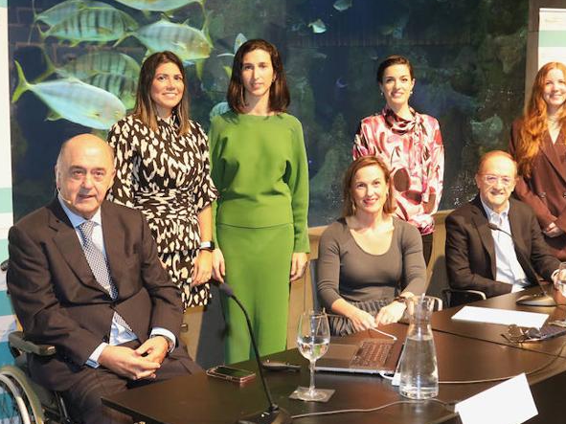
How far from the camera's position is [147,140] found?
122 inches

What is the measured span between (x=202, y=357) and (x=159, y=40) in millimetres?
2462

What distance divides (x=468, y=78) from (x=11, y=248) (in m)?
5.83

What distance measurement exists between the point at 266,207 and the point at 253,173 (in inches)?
5.6

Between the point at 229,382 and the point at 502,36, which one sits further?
the point at 502,36

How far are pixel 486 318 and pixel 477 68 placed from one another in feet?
17.7

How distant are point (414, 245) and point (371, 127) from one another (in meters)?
0.74

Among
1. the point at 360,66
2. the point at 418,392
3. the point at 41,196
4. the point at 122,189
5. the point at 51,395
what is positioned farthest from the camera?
the point at 360,66

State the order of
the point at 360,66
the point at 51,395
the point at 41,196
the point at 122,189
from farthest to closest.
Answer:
the point at 360,66, the point at 41,196, the point at 122,189, the point at 51,395

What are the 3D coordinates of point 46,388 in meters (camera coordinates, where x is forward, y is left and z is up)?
(2.53, 0.67, -0.50)

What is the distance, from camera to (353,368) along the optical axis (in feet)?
6.81

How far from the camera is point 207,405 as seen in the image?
6.18ft

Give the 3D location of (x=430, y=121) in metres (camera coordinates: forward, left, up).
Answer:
(3.80, -0.64, 0.39)

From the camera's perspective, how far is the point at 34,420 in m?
2.53

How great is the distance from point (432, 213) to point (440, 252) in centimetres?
221

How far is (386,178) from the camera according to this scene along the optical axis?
10.1 feet

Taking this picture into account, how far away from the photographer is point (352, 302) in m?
3.11

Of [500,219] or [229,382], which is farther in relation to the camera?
[500,219]

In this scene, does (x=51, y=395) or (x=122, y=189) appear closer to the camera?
(x=51, y=395)

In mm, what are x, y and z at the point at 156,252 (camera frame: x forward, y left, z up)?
(2752, 394, -125)

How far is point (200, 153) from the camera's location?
3274 millimetres

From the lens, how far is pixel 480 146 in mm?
7829

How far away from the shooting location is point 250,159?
3.38 metres
